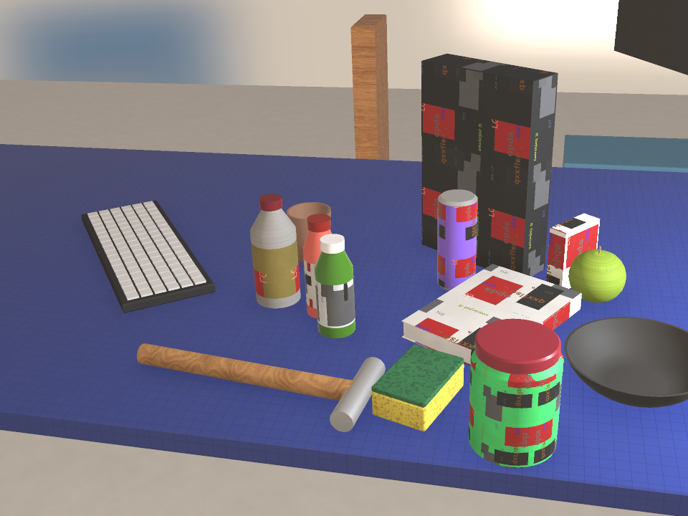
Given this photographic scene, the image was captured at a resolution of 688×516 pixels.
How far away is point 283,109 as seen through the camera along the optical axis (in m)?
5.235

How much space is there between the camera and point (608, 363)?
1.003m

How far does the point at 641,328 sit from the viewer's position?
40.07 inches

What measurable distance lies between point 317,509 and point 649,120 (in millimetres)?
3456

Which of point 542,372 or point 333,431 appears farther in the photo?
point 333,431

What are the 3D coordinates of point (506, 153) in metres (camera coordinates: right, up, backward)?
(0.217, 0.140, -1.146)

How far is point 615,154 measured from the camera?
10.051ft

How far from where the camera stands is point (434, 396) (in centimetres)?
91.4

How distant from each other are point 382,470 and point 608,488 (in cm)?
22.3

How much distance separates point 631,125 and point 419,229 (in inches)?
144.61

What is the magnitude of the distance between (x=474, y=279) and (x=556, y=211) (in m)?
0.330

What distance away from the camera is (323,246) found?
41.19 inches

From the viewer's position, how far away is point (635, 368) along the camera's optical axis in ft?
3.262

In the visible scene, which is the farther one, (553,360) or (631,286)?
(631,286)

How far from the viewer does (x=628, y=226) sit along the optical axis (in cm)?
135.7

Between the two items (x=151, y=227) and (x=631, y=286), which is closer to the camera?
(x=631, y=286)

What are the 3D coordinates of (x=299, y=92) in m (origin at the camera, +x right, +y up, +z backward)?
(-0.291, 1.079, -5.577)

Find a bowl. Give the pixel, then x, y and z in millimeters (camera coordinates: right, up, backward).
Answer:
(631, 360), at (338, -120, -1007)
